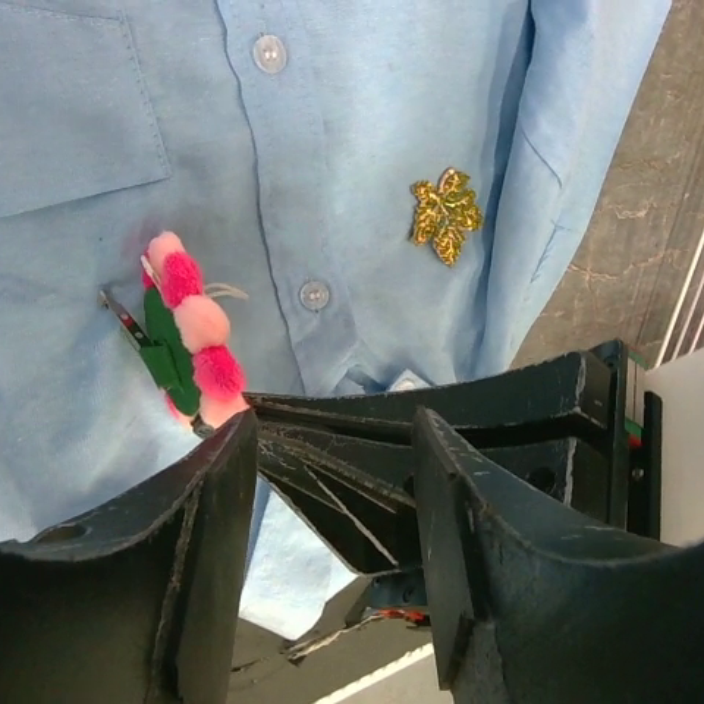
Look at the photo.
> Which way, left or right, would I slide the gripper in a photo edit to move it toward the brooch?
Left.
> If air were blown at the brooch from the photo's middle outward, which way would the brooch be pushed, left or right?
Left.
